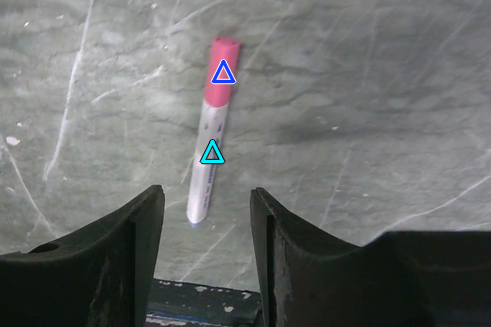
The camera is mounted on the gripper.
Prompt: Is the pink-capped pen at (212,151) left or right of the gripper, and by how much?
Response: 0.1 in to the right

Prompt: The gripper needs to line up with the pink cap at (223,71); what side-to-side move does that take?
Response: 0.3 in to the right

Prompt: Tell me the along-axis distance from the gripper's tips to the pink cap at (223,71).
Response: 1.5 in

